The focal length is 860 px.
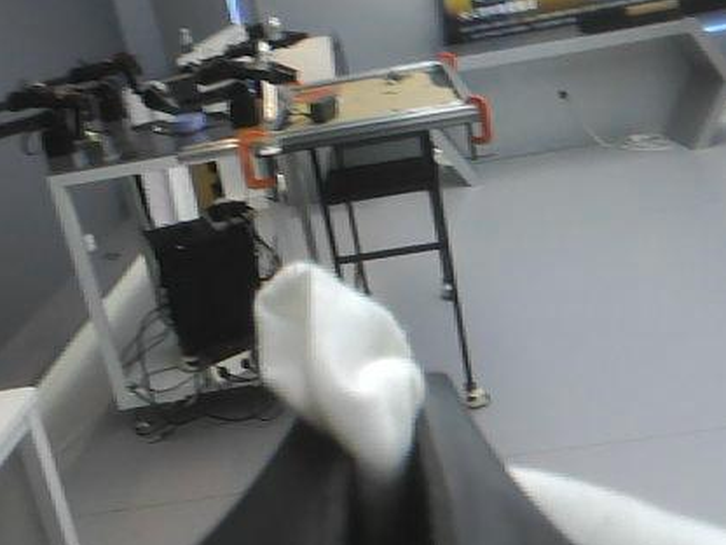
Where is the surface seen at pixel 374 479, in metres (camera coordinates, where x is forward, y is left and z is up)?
(0.103, -0.001, -0.024)

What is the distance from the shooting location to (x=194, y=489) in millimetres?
2672

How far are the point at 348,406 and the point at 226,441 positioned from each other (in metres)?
2.85

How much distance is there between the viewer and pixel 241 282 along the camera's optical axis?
9.029 ft

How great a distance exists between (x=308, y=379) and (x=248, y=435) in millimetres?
2823

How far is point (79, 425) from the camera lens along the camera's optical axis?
317.7 cm

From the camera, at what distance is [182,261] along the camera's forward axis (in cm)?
272.9

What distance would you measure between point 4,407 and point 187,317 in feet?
2.65

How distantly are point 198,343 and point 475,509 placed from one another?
2.83 meters

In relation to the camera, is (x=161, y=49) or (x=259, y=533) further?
(x=161, y=49)

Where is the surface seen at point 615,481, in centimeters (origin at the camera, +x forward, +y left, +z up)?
(216.5, -61.9, -51.0)

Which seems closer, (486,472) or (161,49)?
(486,472)

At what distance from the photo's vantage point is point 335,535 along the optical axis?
0.08m

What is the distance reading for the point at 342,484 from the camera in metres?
0.09

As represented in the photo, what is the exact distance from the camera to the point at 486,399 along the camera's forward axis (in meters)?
2.58

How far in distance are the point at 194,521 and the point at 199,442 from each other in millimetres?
399

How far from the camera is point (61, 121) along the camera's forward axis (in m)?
2.55

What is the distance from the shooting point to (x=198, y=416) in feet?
9.97

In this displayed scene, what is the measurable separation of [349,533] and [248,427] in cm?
289.4

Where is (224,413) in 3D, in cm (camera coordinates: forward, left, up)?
(301.3, 47.3, -47.8)
